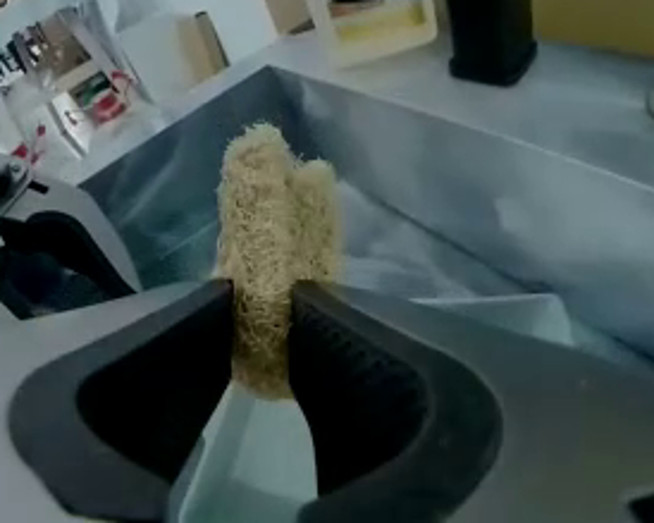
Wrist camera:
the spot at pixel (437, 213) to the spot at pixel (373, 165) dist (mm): 69
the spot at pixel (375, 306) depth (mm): 94
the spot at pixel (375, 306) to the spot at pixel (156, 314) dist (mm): 52
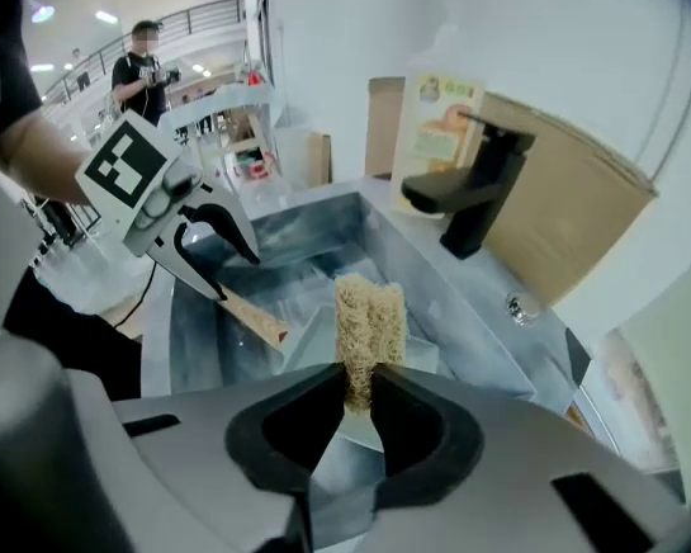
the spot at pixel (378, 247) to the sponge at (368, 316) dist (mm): 264
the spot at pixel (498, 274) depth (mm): 219
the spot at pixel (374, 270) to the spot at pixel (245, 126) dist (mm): 1583
